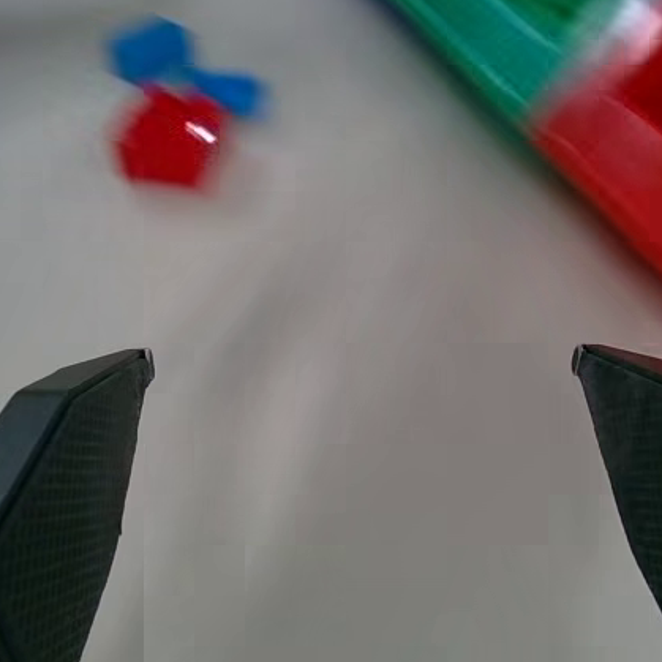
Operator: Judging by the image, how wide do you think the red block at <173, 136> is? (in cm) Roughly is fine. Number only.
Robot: 3
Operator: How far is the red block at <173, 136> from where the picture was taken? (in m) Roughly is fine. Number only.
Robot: 0.21
